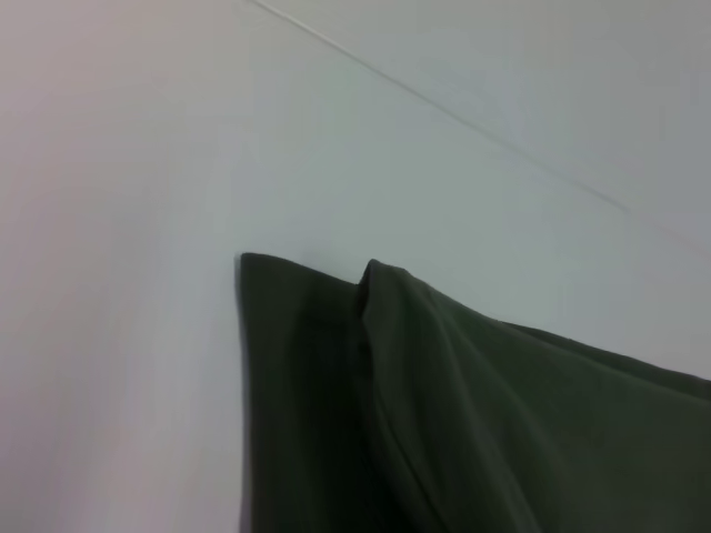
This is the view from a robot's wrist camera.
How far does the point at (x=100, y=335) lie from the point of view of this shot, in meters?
0.202 m

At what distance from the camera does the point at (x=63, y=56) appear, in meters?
0.255 m

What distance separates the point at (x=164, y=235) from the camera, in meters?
0.234 m

